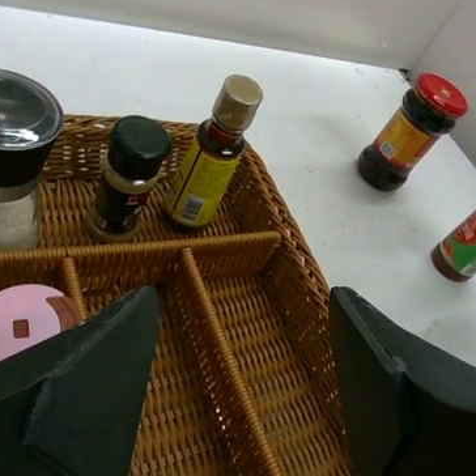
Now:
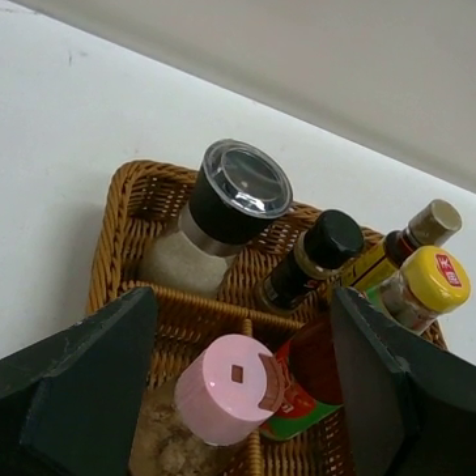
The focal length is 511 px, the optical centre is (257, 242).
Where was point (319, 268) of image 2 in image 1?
[138, 182]
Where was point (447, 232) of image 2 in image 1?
[250, 107]
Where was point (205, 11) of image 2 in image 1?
out of view
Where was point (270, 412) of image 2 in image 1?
hidden
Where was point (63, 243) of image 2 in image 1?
out of view
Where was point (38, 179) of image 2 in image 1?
out of view
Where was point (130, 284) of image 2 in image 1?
out of view
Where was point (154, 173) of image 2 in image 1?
out of view
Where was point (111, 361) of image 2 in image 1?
on the gripper
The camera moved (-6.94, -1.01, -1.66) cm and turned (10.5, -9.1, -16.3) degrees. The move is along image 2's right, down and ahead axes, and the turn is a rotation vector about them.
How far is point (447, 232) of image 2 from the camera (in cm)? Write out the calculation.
In image 1: (250, 107)
Lens distortion: small
With the camera's turn undone = (250, 107) rotated by (-10.5, 9.1, 16.3) degrees = (354, 216)
Disparity in x = 354 - 447 = -93 px
Pixels from centre = 354 - 257 = 97 px
Depth = (focal length × move right - pixels from centre × move ahead) / disparity = (511 × (-6.94) - 97 × (-1.66)) / (-93) = (-3546.34 - (-161.02)) / (-93) = -3385.32 / (-93) = 36.4 cm
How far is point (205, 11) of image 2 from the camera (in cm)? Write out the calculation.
In image 1: out of view, so can't triangulate
Estimated depth ≈ 59.5 cm
